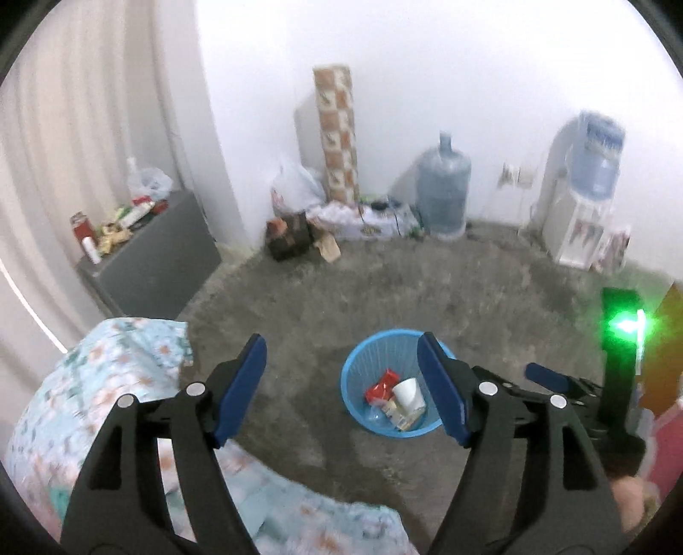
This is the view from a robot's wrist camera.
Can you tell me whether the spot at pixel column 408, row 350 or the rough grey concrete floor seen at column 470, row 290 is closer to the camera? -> spot at pixel column 408, row 350
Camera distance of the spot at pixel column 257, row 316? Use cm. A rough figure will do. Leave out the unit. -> 94
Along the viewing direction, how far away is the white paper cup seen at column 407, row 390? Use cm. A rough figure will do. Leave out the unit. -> 60
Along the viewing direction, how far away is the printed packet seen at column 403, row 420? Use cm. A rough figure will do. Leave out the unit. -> 56
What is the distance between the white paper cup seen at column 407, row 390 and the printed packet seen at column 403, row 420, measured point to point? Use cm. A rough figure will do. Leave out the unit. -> 8
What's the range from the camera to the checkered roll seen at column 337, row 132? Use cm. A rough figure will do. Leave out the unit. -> 108
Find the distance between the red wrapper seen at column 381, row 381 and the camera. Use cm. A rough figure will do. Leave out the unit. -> 66
